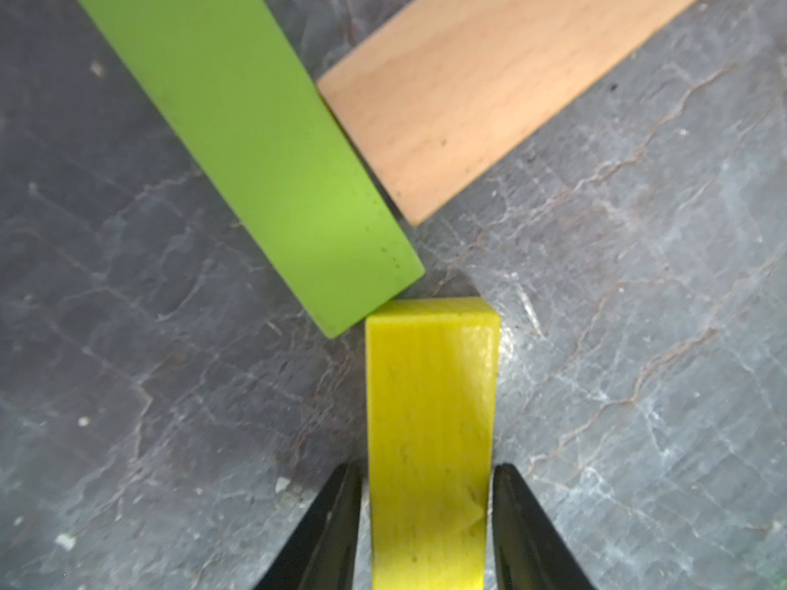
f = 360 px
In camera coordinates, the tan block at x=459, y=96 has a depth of 6.7cm.
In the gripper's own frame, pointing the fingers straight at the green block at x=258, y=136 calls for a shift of 2.9cm to the left and 8.1cm up.
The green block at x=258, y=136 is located 8.6cm from the end effector's fingertips.
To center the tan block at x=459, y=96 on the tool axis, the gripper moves 0.7cm to the right and 8.6cm up.
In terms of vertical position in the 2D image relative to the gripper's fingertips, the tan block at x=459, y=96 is further up.
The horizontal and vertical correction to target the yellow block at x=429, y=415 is 0.2cm to the right and 2.8cm up.
